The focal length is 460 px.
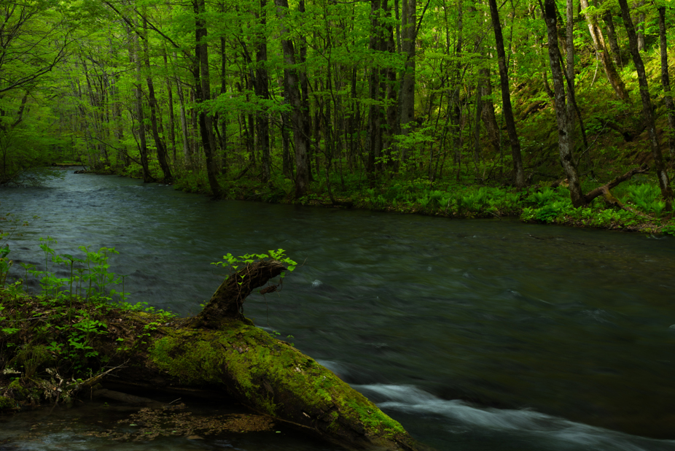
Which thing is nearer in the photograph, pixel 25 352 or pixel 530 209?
pixel 25 352

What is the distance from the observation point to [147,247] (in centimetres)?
1083

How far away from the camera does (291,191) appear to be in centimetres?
1948

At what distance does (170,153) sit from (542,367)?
4602 cm

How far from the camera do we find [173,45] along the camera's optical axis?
19.6 m

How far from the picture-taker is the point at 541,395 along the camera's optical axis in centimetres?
445

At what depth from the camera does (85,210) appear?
16.6m

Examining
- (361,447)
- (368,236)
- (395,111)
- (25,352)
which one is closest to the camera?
(361,447)

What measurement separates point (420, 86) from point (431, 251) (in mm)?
20580

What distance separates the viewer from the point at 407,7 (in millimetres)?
20389

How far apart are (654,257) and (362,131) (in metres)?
15.4

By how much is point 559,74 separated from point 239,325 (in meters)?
12.2

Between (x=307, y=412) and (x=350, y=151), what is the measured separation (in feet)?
58.3

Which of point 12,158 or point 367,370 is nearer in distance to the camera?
point 367,370

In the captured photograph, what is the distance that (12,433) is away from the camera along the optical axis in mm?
3056

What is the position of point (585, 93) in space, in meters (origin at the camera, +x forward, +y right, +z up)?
(21.91, 11.70, 6.21)

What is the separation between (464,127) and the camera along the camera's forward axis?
23.2m

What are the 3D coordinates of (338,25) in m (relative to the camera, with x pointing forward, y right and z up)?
(18.02, 0.04, 7.76)

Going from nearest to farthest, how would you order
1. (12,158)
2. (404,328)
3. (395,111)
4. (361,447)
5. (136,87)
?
(361,447) → (404,328) → (395,111) → (12,158) → (136,87)

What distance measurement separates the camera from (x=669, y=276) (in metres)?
8.30

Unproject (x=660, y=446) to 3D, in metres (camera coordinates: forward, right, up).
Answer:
(3.63, 2.52, -1.72)

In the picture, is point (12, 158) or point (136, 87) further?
point (136, 87)

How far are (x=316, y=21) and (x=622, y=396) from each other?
1553 cm
